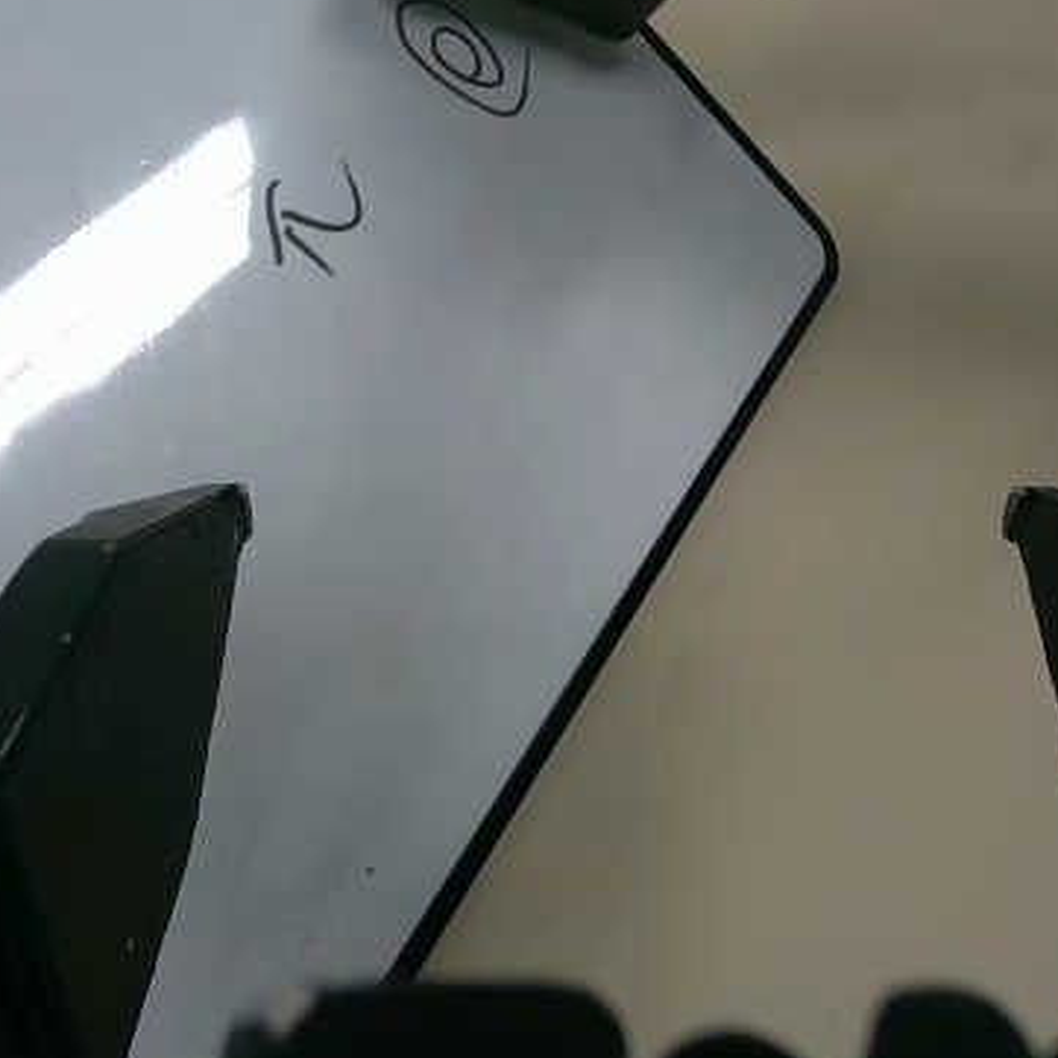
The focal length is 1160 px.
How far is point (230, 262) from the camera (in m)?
0.234
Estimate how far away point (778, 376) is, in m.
0.319
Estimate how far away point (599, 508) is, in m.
0.273
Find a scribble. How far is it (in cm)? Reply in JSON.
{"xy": [444, 42], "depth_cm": 27.3}
